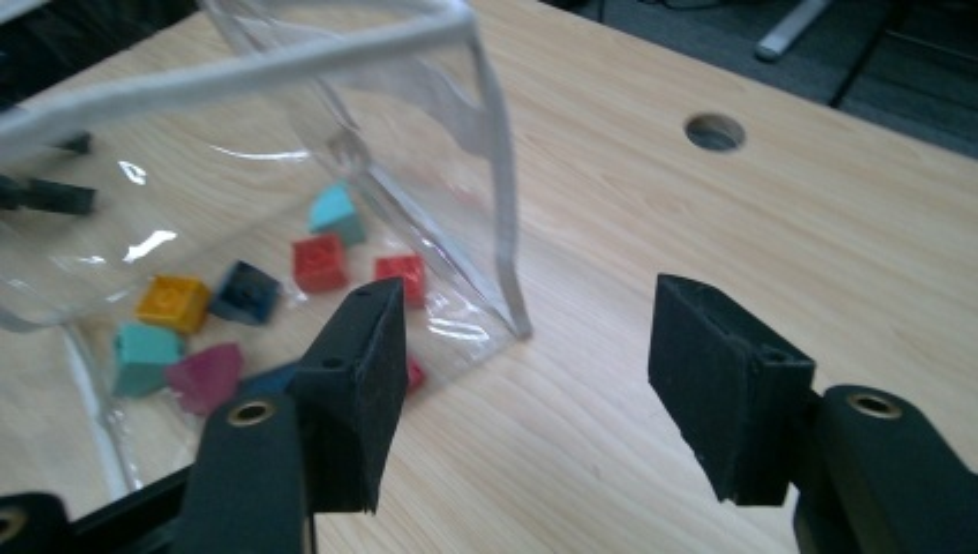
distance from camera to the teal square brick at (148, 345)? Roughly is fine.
0.30 meters
